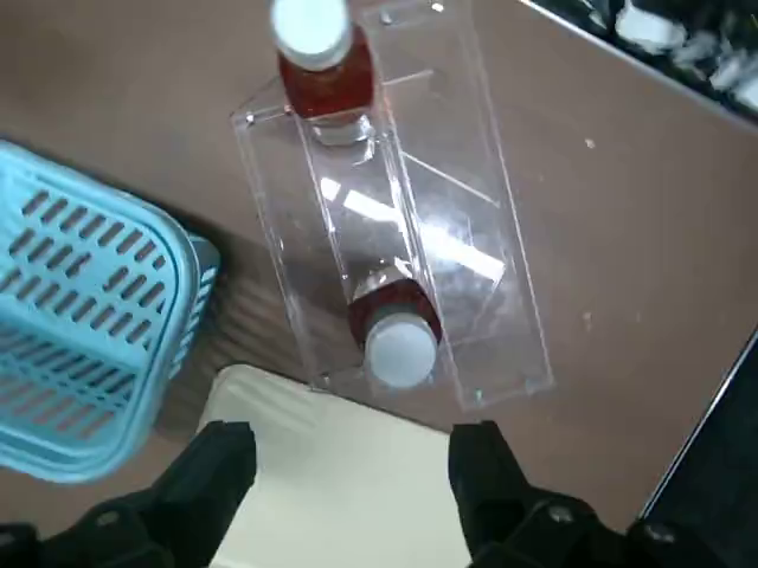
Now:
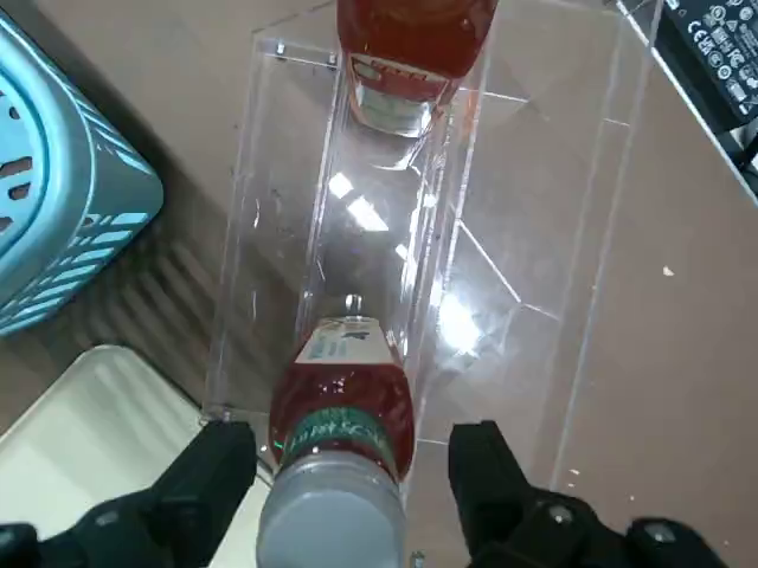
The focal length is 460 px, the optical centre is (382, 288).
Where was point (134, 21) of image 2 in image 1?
[148, 146]
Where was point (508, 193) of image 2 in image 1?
[449, 141]
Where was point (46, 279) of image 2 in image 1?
[182, 336]
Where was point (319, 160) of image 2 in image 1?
[311, 181]
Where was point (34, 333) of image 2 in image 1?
[176, 381]
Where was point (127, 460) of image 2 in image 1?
[274, 439]
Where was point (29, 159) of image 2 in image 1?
[162, 257]
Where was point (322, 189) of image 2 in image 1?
[322, 199]
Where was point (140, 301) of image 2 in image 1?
[235, 329]
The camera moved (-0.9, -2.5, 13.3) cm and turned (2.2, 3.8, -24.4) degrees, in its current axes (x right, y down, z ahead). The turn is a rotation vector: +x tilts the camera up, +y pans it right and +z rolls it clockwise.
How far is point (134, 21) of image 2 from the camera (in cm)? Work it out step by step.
In image 1: (148, 146)
Lens distortion: small
Corrected for the turn = (148, 146) rotated by (-2.2, -3.8, 24.4) degrees = (192, 69)
Parallax in x = 192 - 134 = 58 px
Pixels from centre = 192 - 382 = -190 px
Depth = (focal length * move right - pixels from centre * move ahead) / parallax = (460 * (-0.9) - (-190) * 13.3) / 58 = (-414 - (-2527)) / 58 = 2113 / 58 = 36.4 cm
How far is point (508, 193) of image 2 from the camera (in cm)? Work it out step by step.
In image 1: (449, 141)
Lens distortion: small
Corrected for the turn = (449, 141) rotated by (-2.2, -3.8, 24.4) degrees = (468, 195)
Parallax in x = 468 - 508 = -40 px
Pixels from centre = 468 - 382 = 86 px
Depth = (focal length * move right - pixels from centre * move ahead) / parallax = (460 * (-0.9) - 86 * 13.3) / (-40) = (-414 - 1143.8) / (-40) = -1557.8 / (-40) = 38.9 cm
